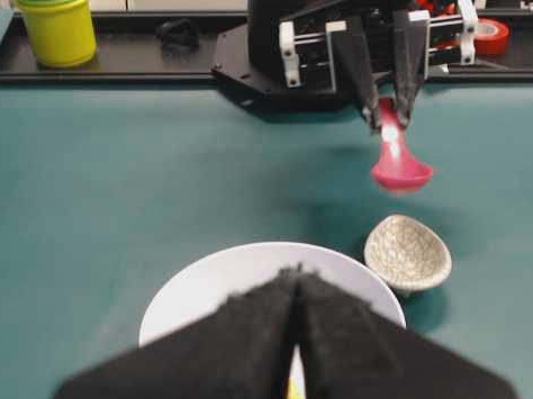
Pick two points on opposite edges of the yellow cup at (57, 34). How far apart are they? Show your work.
Physical span ≈ 6.5 cm
Endpoints: (28, 34), (95, 34)
Apparent span = 95 − 28 = 67 px
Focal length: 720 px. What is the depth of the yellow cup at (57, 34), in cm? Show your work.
Depth = focal length × physical span ÷ apparent span = 720 × 6.5 ÷ 67 = 69.9 cm
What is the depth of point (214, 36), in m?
0.80
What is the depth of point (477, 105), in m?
0.67
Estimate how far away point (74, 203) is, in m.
0.56
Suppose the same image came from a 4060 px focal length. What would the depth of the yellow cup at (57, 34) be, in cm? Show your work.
Depth = focal length × physical span ÷ apparent span = 4060 × 6.5 ÷ 67 = 393.9 cm
